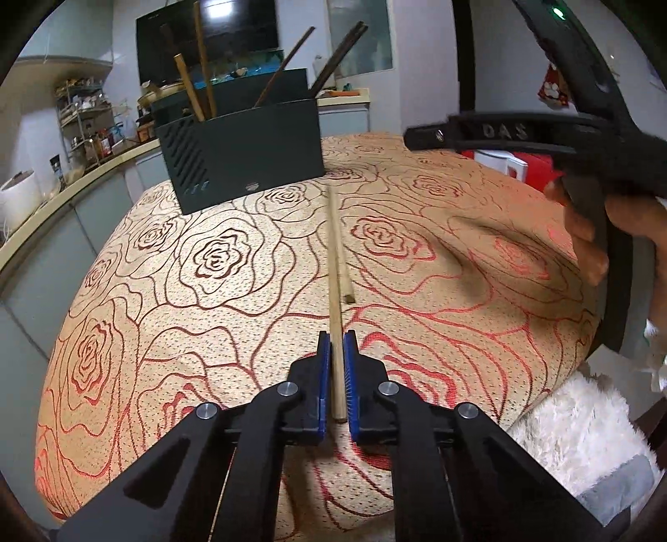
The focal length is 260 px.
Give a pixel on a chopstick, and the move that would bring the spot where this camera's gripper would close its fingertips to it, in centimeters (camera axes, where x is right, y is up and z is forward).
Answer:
[334, 267], offset (0.2, 4.2, 5.3)

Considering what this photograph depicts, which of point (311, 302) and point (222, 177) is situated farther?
point (222, 177)

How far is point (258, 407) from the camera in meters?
0.068

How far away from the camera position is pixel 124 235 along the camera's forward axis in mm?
285

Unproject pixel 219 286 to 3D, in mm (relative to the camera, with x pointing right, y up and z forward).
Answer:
(-83, -7, 177)

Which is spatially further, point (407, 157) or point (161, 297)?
point (407, 157)

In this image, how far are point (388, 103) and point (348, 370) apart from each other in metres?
1.107

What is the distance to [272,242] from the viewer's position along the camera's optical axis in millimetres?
217

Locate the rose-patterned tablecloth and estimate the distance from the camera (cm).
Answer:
[217, 292], 17.3 cm

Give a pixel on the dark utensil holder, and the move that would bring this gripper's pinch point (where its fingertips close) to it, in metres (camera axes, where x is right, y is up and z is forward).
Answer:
[246,158], offset (-0.109, 0.184, 0.157)

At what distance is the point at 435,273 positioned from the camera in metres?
0.170

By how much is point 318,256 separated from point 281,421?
0.141 m

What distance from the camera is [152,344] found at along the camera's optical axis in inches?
5.40

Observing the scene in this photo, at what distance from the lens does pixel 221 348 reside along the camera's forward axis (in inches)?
5.33

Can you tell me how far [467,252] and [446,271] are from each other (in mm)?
35

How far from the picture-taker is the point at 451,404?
9.8cm

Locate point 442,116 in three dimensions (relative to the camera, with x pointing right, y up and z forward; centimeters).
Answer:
(46.8, 68.3, 87.1)

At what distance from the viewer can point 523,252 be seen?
180 millimetres

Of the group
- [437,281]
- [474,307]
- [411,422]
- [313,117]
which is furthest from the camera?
[313,117]

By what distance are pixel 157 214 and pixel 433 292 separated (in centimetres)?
38.8
